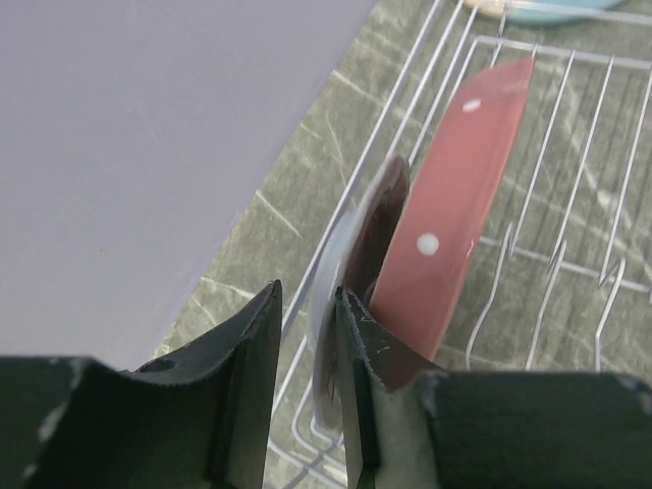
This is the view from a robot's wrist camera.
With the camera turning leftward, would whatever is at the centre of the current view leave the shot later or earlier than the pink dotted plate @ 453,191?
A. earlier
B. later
B.
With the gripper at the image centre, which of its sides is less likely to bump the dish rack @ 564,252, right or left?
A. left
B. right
A.
